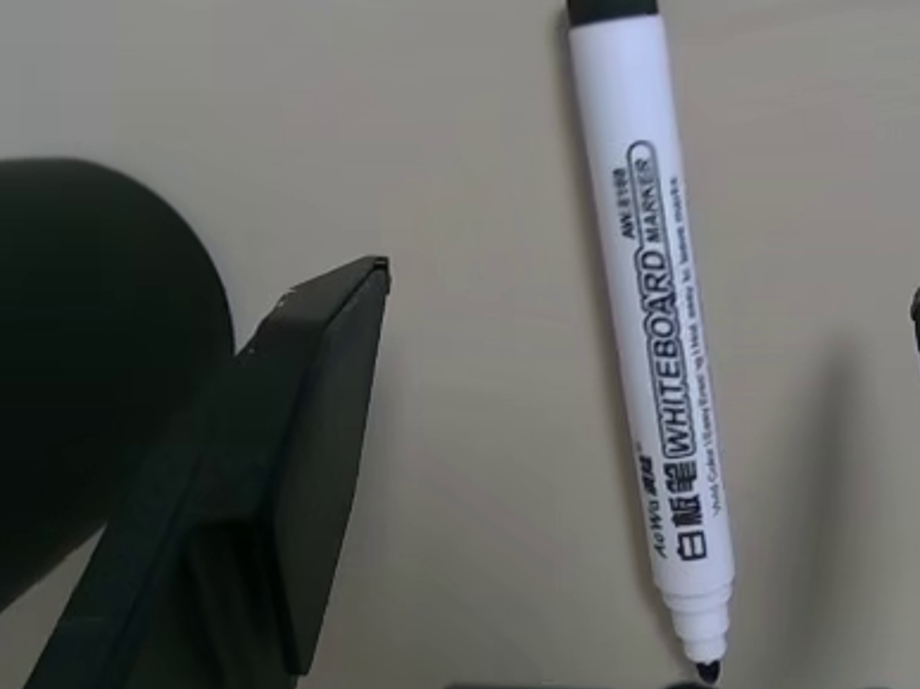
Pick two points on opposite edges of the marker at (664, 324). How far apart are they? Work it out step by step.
Real size ≈ 1.4 cm
Opposite edges: (616, 332), (703, 319)
Size in pixels = sqrt((703 - 616)^2 + (332 - 319)^2) = 88 px
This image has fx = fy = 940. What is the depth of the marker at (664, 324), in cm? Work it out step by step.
Distance = focal length * real size / size in pixels = 940 * 1.4 / 88 = 15.0 cm
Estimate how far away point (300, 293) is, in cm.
11.0
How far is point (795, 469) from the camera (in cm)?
15.9
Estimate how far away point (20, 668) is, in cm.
19.4
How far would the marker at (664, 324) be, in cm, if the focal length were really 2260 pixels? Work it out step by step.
Distance = focal length * real size / size in pixels = 2260 * 1.4 / 88 = 36.0 cm
